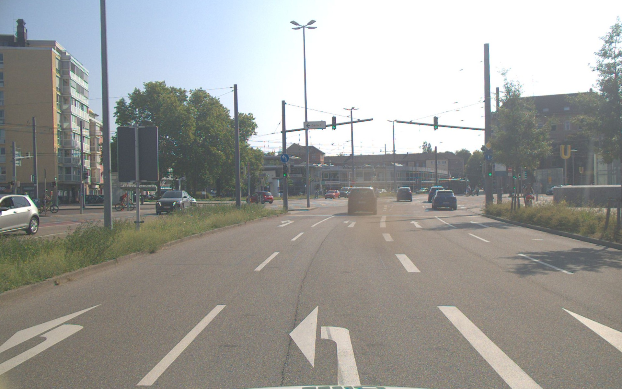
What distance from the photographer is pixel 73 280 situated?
8774 mm

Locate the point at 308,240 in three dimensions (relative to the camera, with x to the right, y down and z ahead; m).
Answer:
(-0.22, 1.45, 16.05)

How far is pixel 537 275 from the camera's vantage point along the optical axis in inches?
380

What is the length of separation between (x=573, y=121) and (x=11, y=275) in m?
16.0

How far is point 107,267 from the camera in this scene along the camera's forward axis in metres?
10.3

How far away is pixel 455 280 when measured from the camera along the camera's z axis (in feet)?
30.0

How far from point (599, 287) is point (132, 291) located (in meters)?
7.52

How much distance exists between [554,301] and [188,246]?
9871 mm

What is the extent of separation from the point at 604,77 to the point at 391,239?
801cm

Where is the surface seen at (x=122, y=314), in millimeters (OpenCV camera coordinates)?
(-2420, 1463, 6540)

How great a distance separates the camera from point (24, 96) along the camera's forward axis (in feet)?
260

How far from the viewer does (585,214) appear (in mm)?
18720

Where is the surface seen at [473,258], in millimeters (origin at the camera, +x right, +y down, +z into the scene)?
(3635, 1479, 12078)

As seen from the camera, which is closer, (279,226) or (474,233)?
(474,233)

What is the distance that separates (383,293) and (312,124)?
2818 cm

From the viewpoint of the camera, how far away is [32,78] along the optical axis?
261 feet

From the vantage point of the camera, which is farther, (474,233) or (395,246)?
(474,233)

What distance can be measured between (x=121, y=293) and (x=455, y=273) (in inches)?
229

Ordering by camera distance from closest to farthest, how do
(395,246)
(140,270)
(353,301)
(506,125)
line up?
1. (353,301)
2. (140,270)
3. (395,246)
4. (506,125)

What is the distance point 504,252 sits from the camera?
520 inches

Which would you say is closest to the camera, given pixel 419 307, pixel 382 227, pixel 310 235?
pixel 419 307

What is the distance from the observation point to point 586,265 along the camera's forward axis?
11.1 meters

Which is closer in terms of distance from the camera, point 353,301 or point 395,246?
point 353,301
